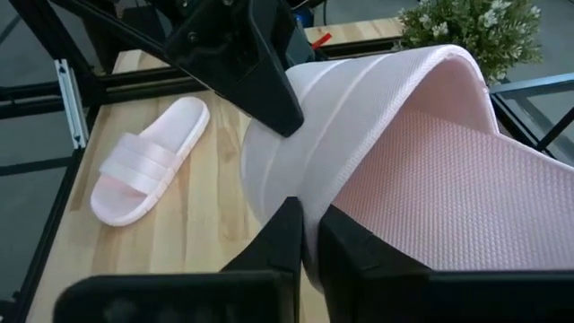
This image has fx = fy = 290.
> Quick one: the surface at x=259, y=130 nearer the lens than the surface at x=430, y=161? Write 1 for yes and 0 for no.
1
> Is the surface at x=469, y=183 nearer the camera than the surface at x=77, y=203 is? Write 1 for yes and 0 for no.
1
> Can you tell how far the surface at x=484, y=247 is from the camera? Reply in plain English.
Roughly 5.3 inches.
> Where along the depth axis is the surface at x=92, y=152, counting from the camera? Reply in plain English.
About 19.8 inches from the camera.
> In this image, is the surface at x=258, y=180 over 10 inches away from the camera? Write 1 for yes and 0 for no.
0
